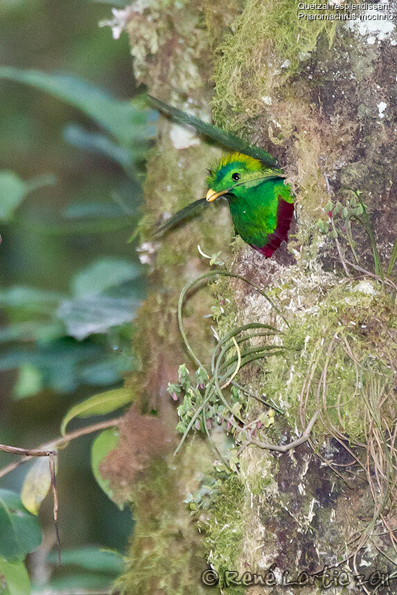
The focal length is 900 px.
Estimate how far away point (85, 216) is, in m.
1.32
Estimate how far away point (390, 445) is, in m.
0.90
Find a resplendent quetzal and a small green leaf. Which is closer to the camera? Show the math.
Resplendent quetzal: at (240, 187), depth ≈ 96.6 cm
Small green leaf: at (102, 454), depth ≈ 117.0 cm
Compare the depths: 96.6 < 117.0
Closer: resplendent quetzal
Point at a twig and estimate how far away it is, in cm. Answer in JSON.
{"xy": [285, 445], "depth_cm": 94.8}
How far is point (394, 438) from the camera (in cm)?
90.3
